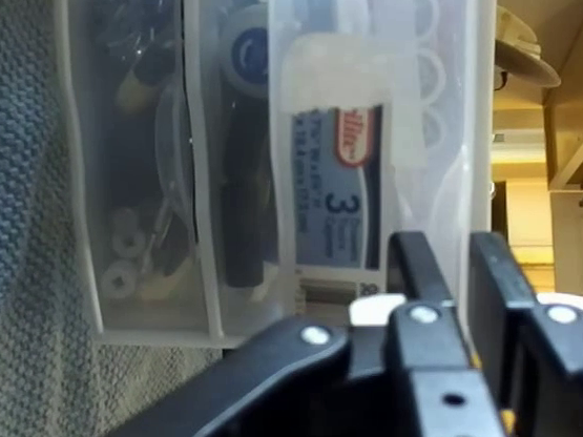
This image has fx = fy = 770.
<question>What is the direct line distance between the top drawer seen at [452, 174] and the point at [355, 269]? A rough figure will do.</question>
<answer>about 30 mm</answer>
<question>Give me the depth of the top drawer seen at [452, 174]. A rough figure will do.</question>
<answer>about 167 mm</answer>
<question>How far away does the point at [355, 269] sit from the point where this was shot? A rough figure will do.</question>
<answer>about 173 mm</answer>
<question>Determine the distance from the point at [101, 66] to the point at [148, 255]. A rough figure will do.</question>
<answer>about 78 mm</answer>
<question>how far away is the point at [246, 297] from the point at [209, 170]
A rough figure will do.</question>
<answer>about 55 mm</answer>
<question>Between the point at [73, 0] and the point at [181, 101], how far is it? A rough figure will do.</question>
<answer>about 55 mm</answer>
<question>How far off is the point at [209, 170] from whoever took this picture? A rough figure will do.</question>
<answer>about 306 mm</answer>
